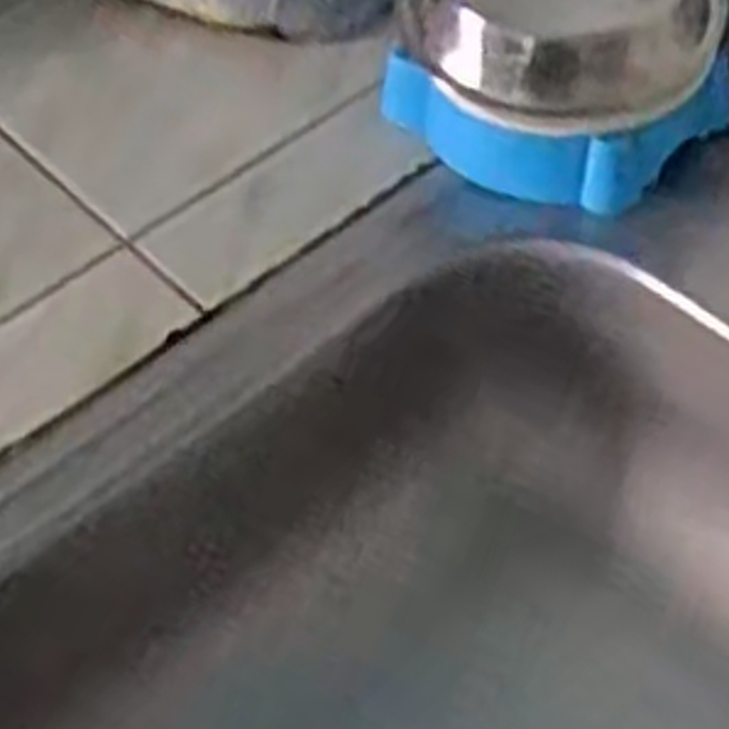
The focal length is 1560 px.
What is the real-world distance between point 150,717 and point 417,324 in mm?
197

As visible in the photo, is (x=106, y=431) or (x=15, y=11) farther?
(x=15, y=11)

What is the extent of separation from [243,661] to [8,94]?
0.321 meters

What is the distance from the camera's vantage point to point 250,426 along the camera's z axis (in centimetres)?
67.1

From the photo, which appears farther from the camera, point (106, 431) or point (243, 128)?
point (243, 128)

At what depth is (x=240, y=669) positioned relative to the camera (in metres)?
0.676

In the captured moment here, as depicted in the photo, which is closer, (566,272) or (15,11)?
(566,272)

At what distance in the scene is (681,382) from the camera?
689mm

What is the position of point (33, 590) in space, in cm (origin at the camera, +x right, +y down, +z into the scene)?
(-12.8, 8.7, 62.9)

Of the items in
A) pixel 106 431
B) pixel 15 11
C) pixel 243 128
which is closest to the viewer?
pixel 106 431

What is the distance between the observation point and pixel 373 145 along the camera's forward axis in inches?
29.51

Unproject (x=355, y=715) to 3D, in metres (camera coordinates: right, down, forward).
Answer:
(-0.003, 0.152, 0.702)

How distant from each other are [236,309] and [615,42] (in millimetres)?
204

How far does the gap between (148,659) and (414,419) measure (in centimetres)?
15.3

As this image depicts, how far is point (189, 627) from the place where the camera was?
0.664 metres

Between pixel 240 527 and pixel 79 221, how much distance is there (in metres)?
0.162

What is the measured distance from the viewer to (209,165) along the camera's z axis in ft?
2.481

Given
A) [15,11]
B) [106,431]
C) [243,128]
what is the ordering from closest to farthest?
[106,431], [243,128], [15,11]

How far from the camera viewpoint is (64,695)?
0.637 m

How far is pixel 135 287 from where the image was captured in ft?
2.287

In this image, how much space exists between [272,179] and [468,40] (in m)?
0.126

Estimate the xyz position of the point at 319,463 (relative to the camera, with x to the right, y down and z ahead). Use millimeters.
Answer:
(-19, 42, 687)

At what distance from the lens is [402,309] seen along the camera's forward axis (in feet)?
2.272
